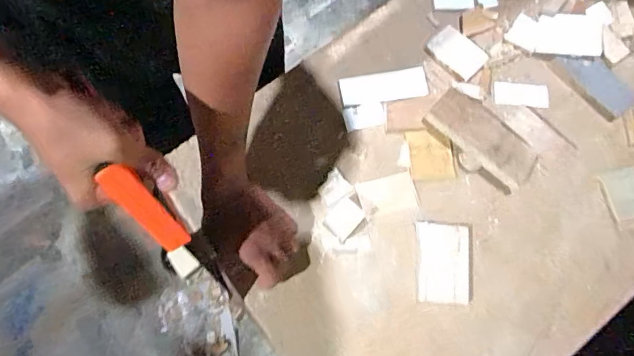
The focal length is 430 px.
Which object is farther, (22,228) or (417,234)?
(22,228)

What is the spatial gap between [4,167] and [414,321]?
1.40 m

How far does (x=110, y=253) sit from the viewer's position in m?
1.31

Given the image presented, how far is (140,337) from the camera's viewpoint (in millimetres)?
1246

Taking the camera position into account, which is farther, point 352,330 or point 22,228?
point 22,228

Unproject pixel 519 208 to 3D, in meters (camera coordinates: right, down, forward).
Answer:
(0.269, 0.040, 0.575)

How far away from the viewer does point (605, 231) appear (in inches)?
22.22

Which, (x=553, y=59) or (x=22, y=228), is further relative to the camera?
(x=22, y=228)

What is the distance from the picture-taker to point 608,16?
2.039 feet

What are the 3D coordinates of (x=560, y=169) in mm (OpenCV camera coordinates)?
(328, -12, 582)

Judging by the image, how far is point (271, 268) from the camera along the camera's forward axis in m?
0.50

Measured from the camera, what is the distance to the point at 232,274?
1.792 ft

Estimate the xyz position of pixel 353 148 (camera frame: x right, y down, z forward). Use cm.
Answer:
(4.9, -4.0, 59.3)

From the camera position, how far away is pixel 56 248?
4.276 feet

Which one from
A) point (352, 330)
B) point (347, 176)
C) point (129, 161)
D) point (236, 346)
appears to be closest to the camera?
point (129, 161)

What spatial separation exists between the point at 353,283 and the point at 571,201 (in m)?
0.31

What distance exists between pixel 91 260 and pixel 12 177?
371 millimetres

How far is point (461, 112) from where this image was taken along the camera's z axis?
0.58 m

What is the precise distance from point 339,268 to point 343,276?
11 mm

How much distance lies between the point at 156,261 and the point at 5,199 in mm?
517

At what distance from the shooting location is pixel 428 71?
628 mm

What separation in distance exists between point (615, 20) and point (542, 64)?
12.2 cm

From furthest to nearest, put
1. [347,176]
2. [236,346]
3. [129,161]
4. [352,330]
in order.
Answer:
[236,346]
[347,176]
[352,330]
[129,161]
